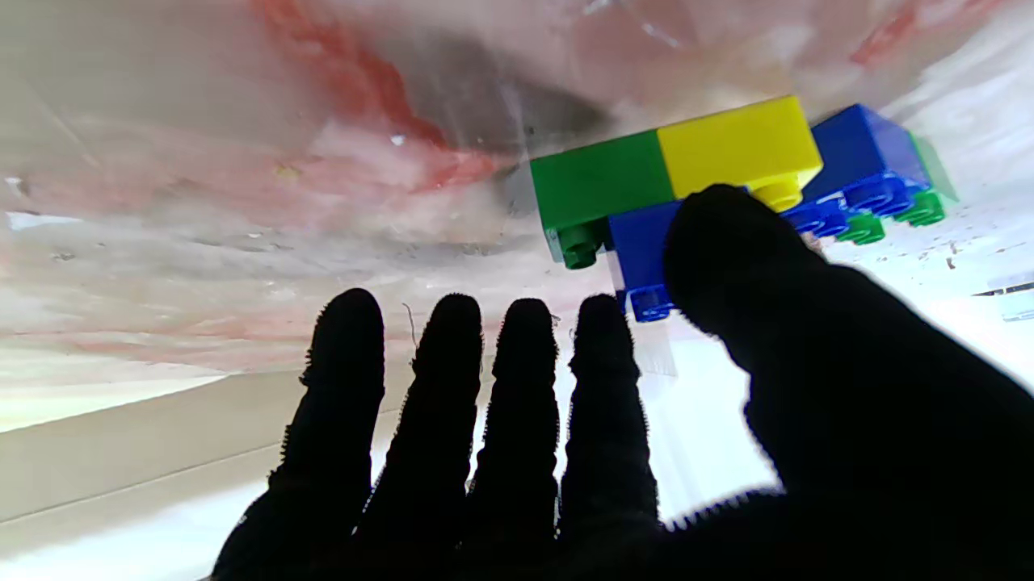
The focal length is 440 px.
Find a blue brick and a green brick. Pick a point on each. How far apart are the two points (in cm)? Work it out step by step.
Blue brick: at (647, 245), depth: about 10.6 cm
Green brick: at (601, 182), depth: about 11.0 cm
Offset in the image plane: about 1.9 cm
Depth offset = 11.0 - 10.6 = 0.4 cm
Distance = sqrt(offset in the image plane^2 + depth offset^2) = sqrt(1.9^2 + 0.4^2) = 1.9 cm
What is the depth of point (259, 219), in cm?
12.5
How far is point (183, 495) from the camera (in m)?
0.316
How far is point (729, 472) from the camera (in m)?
0.653
